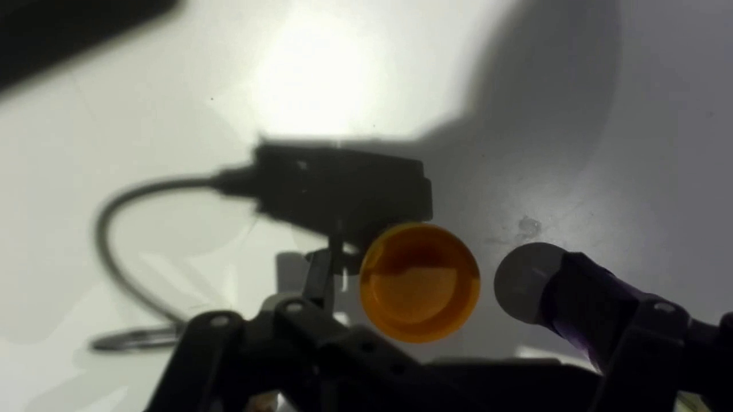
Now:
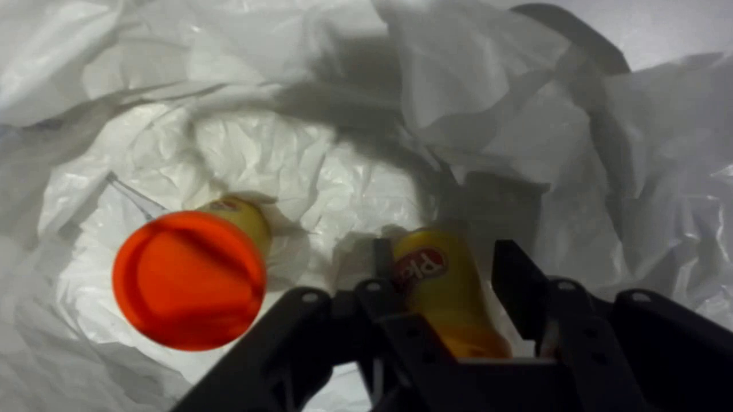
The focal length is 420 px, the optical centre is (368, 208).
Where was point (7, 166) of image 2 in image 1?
out of view
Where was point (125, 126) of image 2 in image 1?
out of view
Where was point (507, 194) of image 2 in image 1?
out of view
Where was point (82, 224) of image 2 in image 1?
out of view
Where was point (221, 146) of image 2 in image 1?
out of view
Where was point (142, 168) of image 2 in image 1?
out of view
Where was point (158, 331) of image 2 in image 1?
out of view
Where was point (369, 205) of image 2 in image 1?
out of view
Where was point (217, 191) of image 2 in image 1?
out of view
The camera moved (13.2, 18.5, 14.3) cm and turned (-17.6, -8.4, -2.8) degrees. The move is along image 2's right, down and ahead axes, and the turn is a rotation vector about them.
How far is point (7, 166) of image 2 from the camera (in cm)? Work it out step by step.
In image 1: out of view, so can't triangulate
Depth by eye ≈ 14.9 cm
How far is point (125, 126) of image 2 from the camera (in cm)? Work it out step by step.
In image 1: out of view, so can't triangulate
Depth by eye ≈ 17.3 cm
